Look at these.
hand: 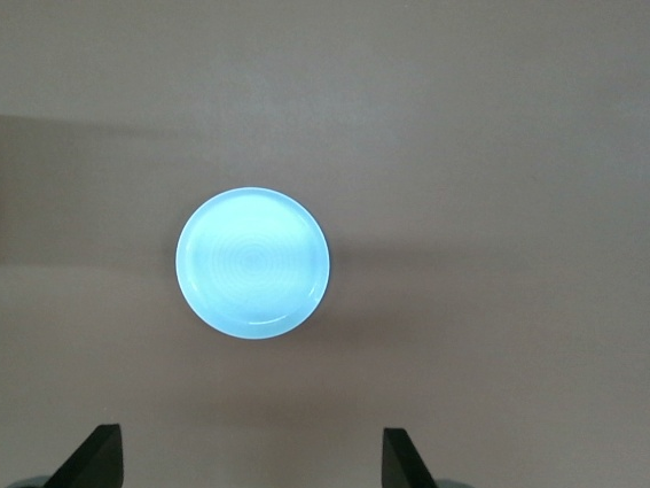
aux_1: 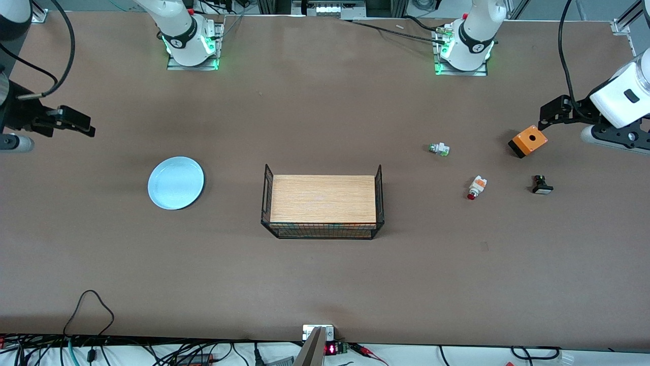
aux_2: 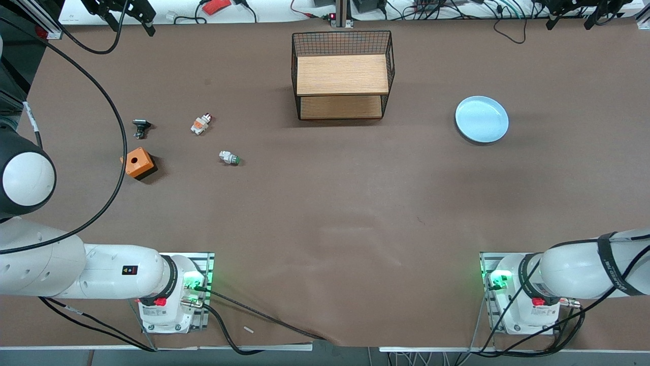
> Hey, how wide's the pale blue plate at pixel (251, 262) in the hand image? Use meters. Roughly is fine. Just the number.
0.19
